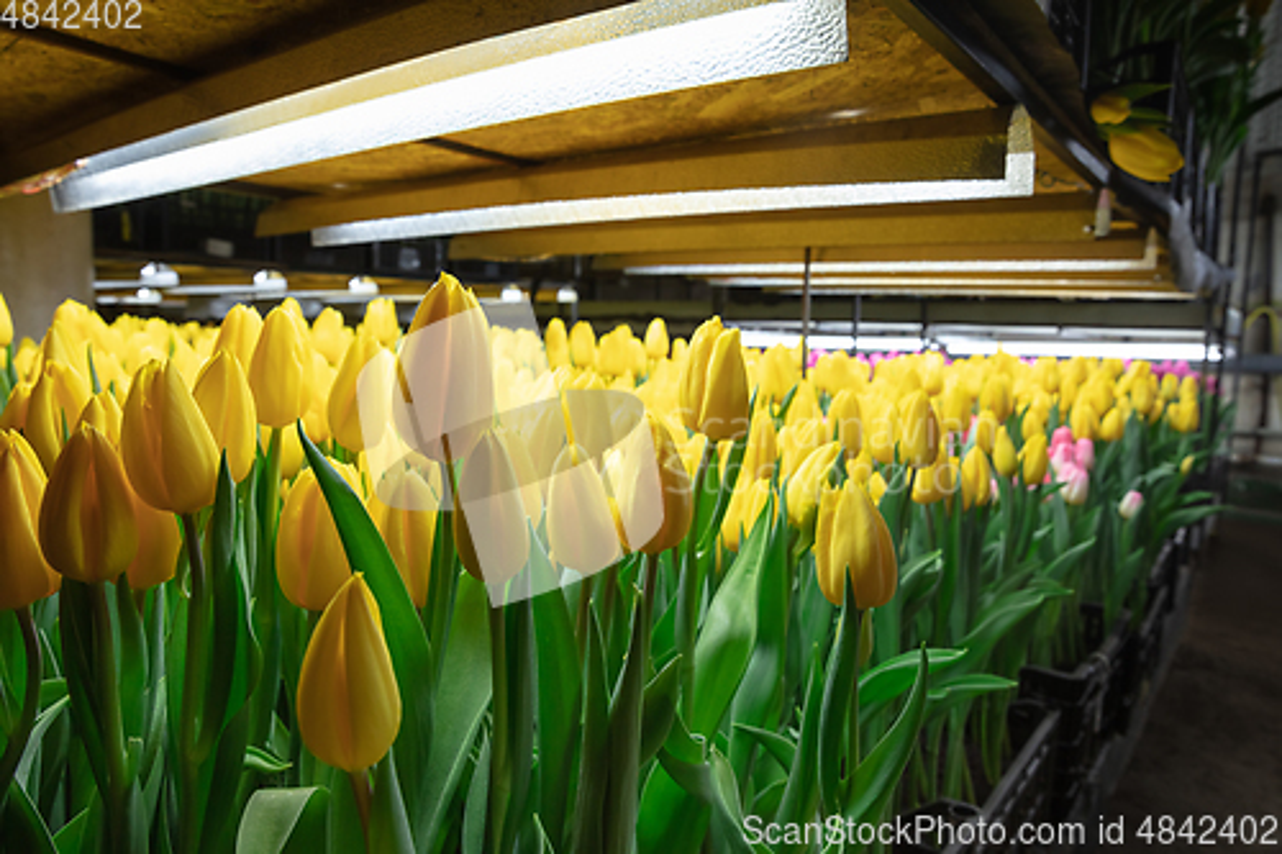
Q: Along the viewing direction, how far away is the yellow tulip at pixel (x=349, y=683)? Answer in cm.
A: 33 cm.
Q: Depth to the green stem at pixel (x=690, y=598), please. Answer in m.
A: Roughly 0.45 m from the viewpoint.
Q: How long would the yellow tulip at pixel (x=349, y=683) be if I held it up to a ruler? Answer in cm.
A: I'd say 6 cm.
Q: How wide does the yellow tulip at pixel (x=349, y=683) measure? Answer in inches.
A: My estimate is 1 in.
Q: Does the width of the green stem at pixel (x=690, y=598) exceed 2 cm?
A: No.
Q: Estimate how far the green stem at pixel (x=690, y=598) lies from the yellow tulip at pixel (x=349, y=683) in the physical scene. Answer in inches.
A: About 7 in, straight-line.
